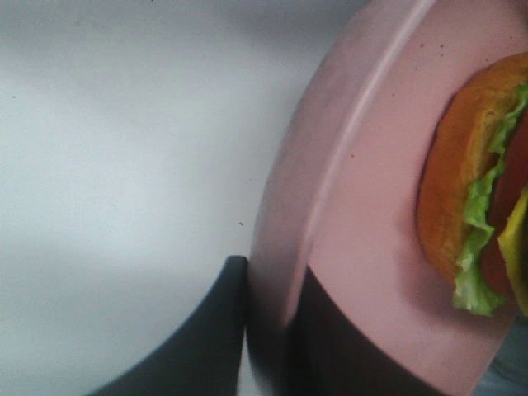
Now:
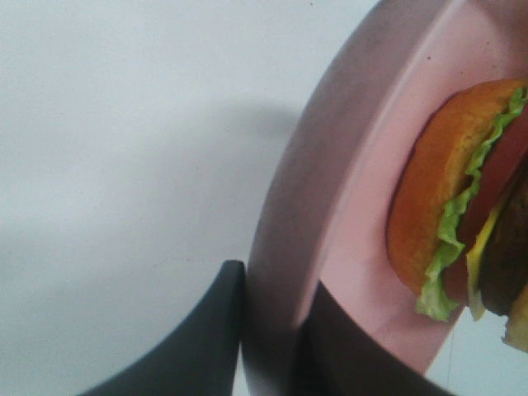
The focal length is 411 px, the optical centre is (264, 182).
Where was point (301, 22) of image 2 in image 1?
[211, 239]
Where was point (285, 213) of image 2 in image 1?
moved
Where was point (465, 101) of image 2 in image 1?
moved
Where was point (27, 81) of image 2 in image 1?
out of view
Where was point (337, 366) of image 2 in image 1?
on the gripper
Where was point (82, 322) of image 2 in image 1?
out of view
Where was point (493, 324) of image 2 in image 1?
out of view
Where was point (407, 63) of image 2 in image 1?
moved
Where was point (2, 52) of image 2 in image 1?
out of view
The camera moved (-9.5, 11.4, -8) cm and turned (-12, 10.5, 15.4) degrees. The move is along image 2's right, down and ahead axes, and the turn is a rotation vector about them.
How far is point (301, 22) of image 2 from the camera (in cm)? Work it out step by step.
Match in image 1: (211, 239)
Lens distortion: small
Corrected for the turn = (211, 239) rotated by (12, -10.5, -15.4) degrees = (140, 177)
Shift in x = 140 - 301 = -161 px
Pixels from centre = 140 - 264 = -124 px
Depth = (focal length * move right - pixels from centre * move ahead) / shift = (411 * (-9.5) - (-124) * (-8)) / (-161) = (-3904.5 - 992) / (-161) = -4896.5 / (-161) = 30.4 cm
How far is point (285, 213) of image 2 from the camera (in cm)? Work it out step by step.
Match in image 1: it moved, so can't triangulate
Estimated depth ≈ 8.5 cm
